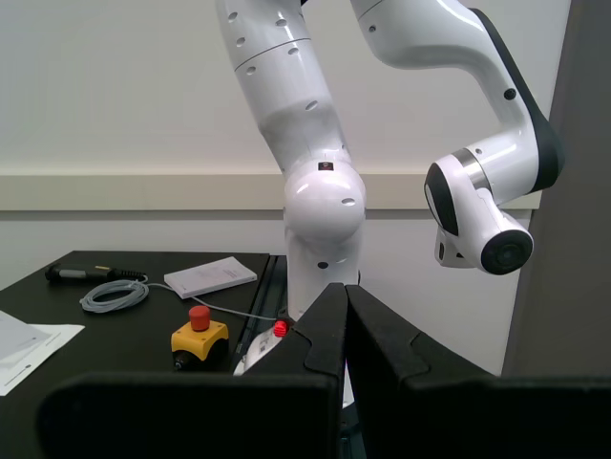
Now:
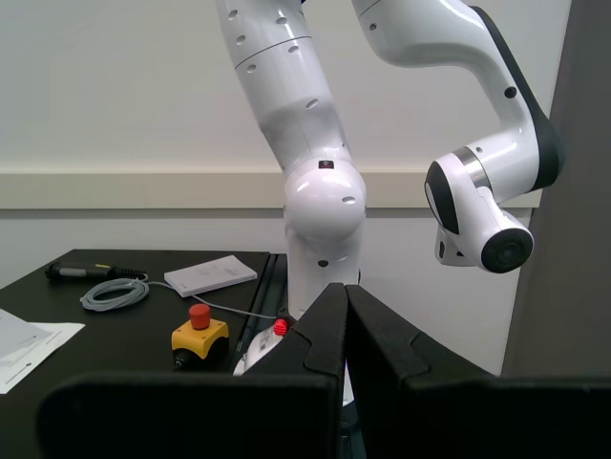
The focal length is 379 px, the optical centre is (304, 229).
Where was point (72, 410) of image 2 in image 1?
on the gripper
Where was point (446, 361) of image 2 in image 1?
on the gripper
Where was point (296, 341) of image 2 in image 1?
on the gripper
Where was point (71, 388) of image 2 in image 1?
on the gripper
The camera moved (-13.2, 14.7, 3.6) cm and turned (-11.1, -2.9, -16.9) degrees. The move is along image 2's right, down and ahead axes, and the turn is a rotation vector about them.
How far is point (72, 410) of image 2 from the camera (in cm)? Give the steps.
In image 1: it moves with the camera, so can't triangulate
Depth ≈ 3.7 cm
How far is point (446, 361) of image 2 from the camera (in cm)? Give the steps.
In image 1: it moves with the camera, so can't triangulate
Depth ≈ 6.0 cm
